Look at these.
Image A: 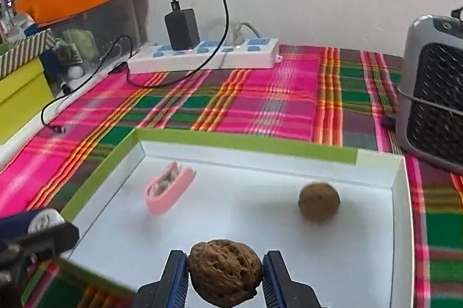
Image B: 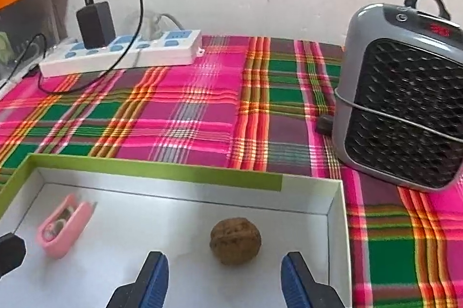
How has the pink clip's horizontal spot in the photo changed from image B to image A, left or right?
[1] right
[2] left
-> [1] right
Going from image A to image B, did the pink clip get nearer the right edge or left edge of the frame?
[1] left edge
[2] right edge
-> [1] left edge
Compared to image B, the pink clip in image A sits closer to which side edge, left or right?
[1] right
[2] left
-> [1] right
